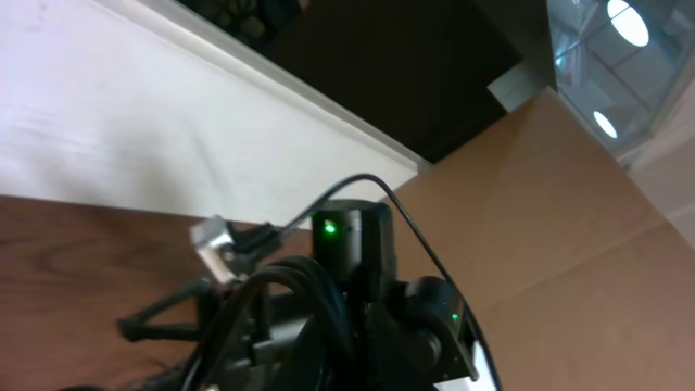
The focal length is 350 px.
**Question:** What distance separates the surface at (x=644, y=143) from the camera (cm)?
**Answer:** 180.8 centimetres

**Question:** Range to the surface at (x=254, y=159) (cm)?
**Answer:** 68.4 centimetres

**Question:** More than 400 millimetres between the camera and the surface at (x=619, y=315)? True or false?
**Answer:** True

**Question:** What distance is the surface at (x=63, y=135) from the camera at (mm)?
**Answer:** 466 millimetres

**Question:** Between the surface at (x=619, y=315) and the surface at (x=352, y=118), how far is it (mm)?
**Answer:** 704 millimetres

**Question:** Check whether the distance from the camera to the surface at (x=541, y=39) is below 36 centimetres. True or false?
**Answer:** False

